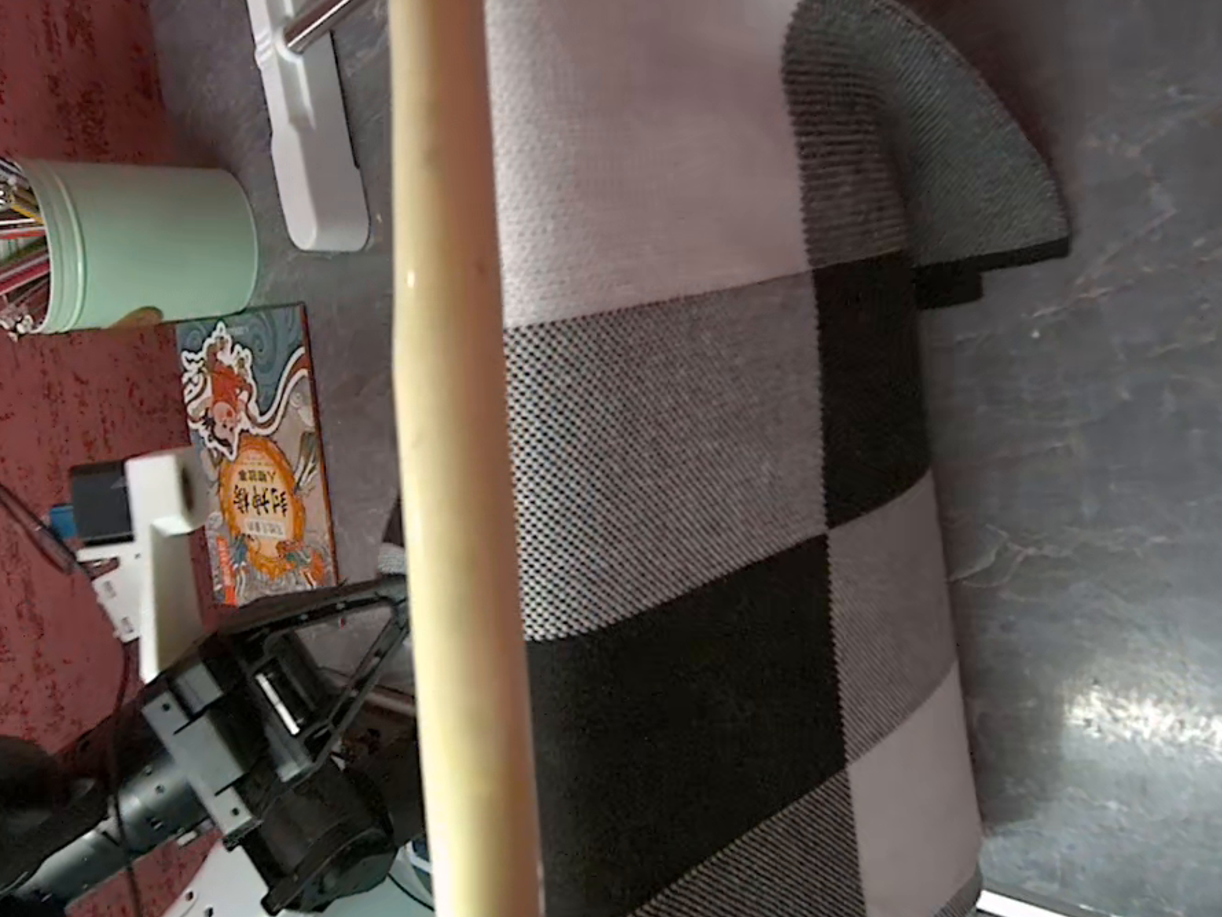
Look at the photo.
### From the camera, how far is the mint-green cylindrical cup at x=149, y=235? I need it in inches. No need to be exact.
I'd say 25 in.

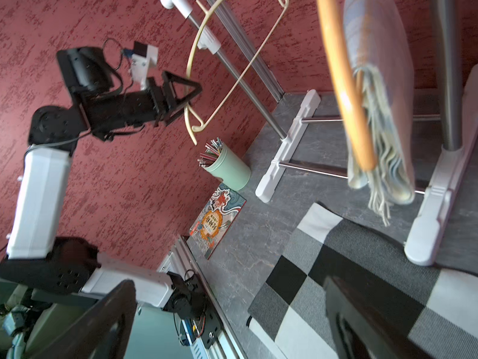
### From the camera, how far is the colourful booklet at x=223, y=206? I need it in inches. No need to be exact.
I'd say 30 in.

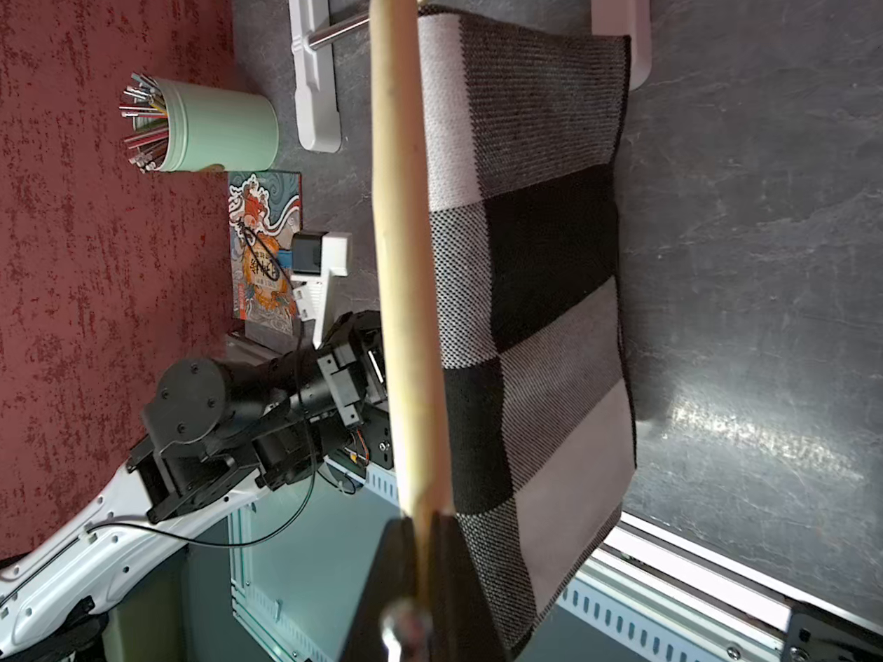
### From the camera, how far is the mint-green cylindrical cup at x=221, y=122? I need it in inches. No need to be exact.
I'd say 24 in.

